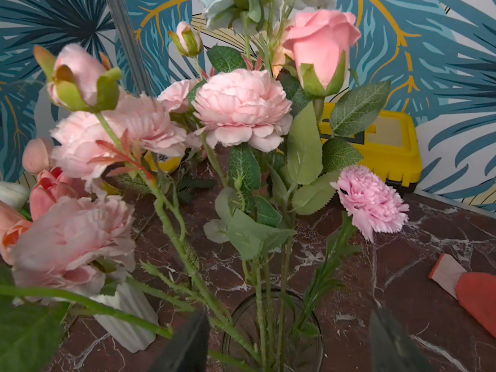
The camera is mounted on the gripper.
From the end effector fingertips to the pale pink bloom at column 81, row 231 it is fifteen centimetres.
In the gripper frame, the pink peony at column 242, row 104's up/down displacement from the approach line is three centimetres up.
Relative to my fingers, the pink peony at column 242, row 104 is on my left.
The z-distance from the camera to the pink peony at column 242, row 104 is twenty centimetres.
